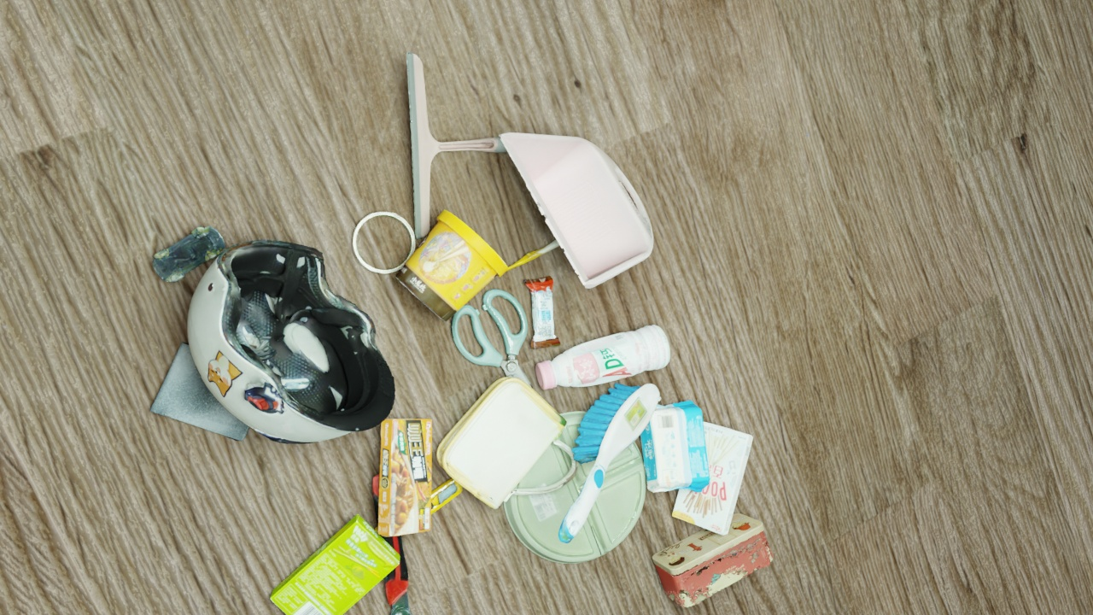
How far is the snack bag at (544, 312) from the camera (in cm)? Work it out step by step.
Edge pixels: (538, 278), (546, 347)
Real span ≈ 10.2 cm
Span in the image = √((546 - 538)² + (347 - 278)²) = 69 px
Focal length ≈ 780 px
Distance from the camera = focal length · real span / span in the image = 780 · 10.2 / 69 = 115.3 cm
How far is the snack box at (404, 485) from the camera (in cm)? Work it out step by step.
Edge pixels: (406, 419), (404, 534)
Real span ≈ 15.7 cm
Span in the image = √((406 - 404)² + (534 - 419)²) = 115 px
Distance from the camera = focal length · real span / span in the image = 780 · 15.7 / 115 = 106.5 cm
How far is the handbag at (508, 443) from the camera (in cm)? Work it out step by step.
Edge pixels: (539, 395), (460, 485)
Real span ≈ 17.1 cm
Span in the image = √((539 - 460)² + (485 - 395)²) = 120 px
Distance from the camera = focal length · real span / span in the image = 780 · 17.1 / 120 = 111.2 cm
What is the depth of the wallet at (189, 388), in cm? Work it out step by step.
Edge pixels: (160, 386), (248, 428)
Real span ≈ 12.7 cm
Span in the image = √((248 - 160)² + (428 - 386)²) = 98 px
Distance from the camera = focal length · real span / span in the image = 780 · 12.7 / 98 = 101.1 cm
